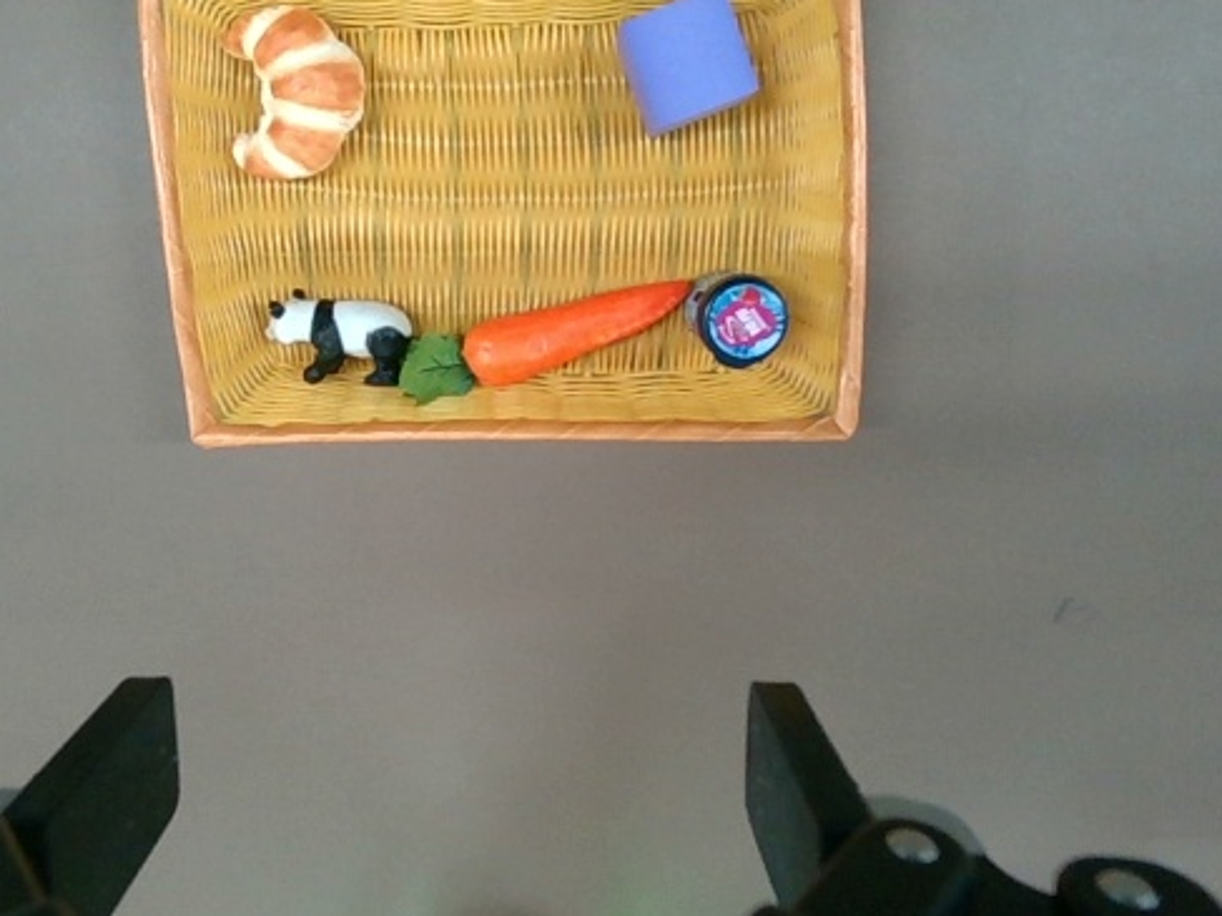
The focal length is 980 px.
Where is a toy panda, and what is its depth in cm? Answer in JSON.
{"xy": [345, 327], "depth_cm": 59.6}
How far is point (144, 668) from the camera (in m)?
0.68
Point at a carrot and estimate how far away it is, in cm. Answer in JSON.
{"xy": [563, 337], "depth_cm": 59.4}
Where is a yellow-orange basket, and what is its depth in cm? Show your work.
Location: (846, 186)
Opposite edges: (156, 190), (866, 181)
Size in pixels = sqrt((866 - 156)^2 + (190 - 181)^2) = 710 px
Physical size ≈ 40.1 cm
Depth = focal length * physical size / size in pixels = 980 * 40.1 / 710 = 55.3 cm
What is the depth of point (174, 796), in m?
0.15
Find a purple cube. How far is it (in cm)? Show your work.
Location: (688, 58)
Opposite edges: (628, 81), (743, 38)
Size in pixels = sqrt((743 - 628)^2 + (81 - 38)^2) = 123 px
Physical size ≈ 6.5 cm
Depth = focal length * physical size / size in pixels = 980 * 6.5 / 123 = 51.8 cm
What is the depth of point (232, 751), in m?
0.69
